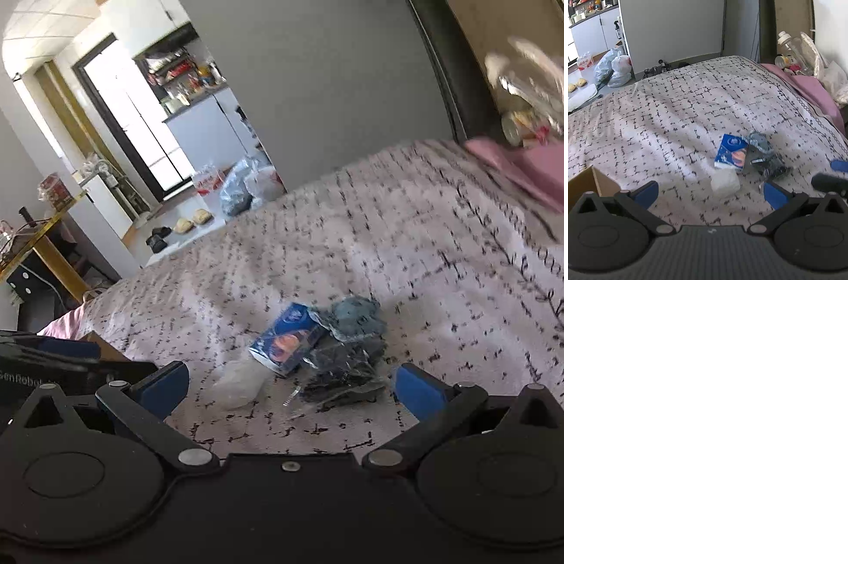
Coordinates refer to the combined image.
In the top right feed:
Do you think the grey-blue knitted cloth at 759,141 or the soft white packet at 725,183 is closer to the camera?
soft white packet
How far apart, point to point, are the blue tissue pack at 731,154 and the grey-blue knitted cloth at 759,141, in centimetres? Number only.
6.7
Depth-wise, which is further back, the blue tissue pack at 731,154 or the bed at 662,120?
bed
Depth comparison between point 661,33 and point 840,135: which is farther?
point 661,33
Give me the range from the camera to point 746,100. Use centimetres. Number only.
40.6
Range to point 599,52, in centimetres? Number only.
172.0
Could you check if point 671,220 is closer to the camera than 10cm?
no
